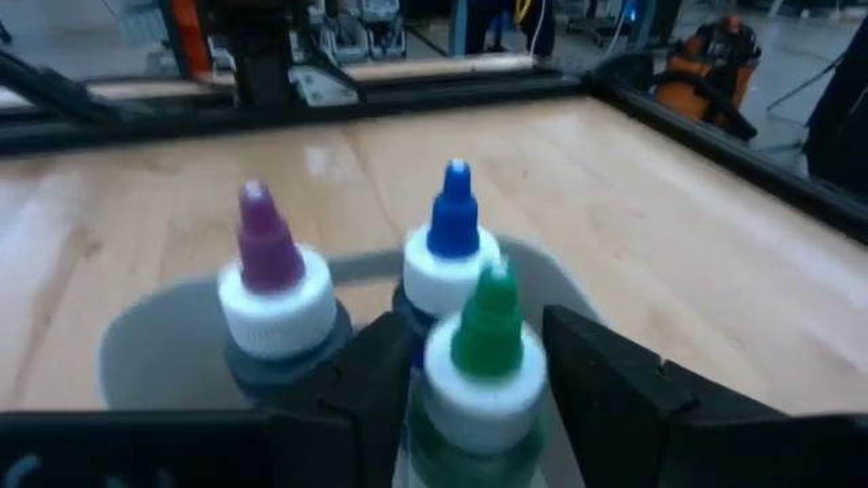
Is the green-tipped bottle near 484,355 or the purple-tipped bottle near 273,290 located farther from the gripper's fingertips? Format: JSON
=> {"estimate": "purple-tipped bottle"}
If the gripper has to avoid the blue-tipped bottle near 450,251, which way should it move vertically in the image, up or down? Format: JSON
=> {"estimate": "down"}
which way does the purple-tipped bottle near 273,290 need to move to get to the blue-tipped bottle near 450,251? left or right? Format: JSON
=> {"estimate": "right"}
